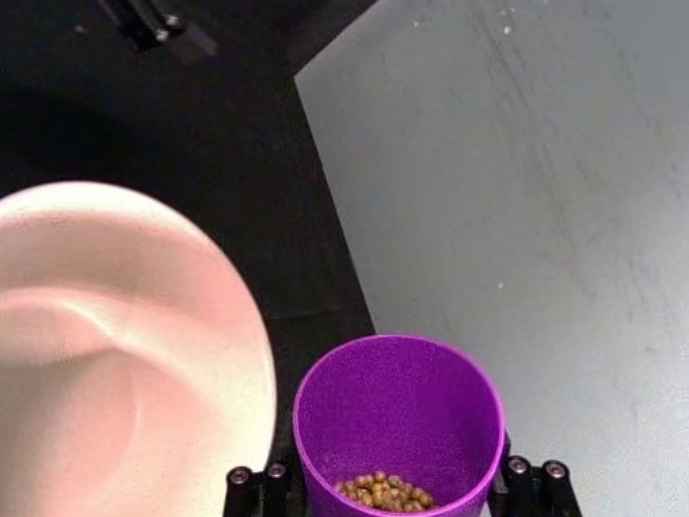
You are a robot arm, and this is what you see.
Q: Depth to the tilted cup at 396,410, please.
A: roughly 16.9cm
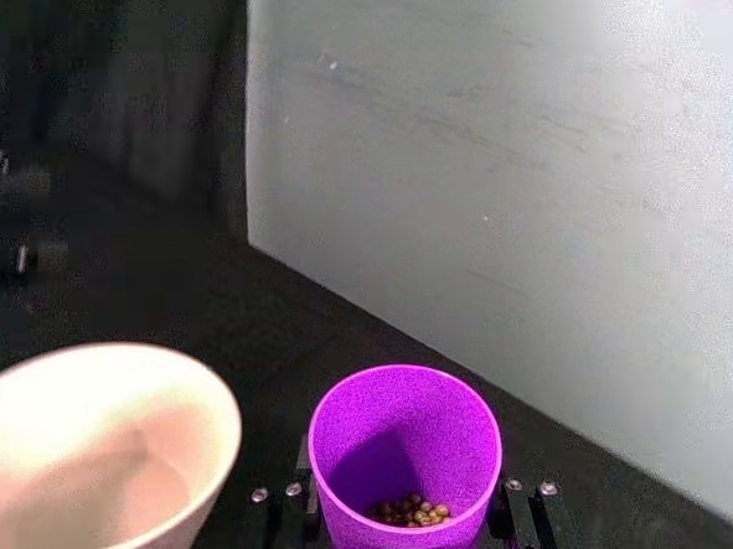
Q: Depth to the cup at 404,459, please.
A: roughly 16.9cm
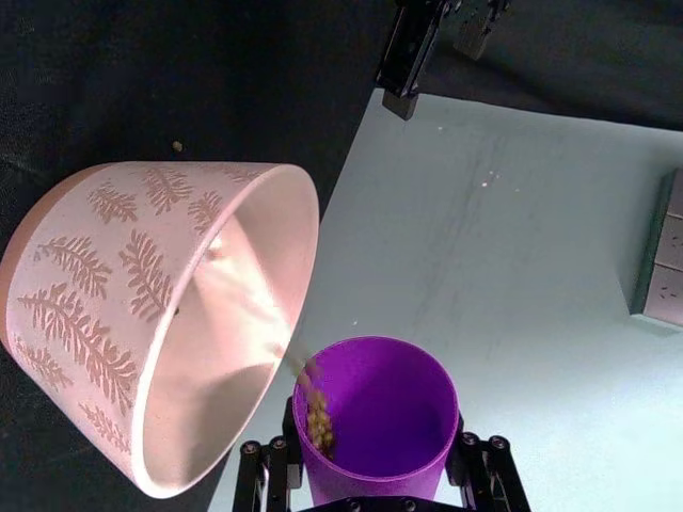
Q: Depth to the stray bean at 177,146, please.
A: roughly 21.1cm
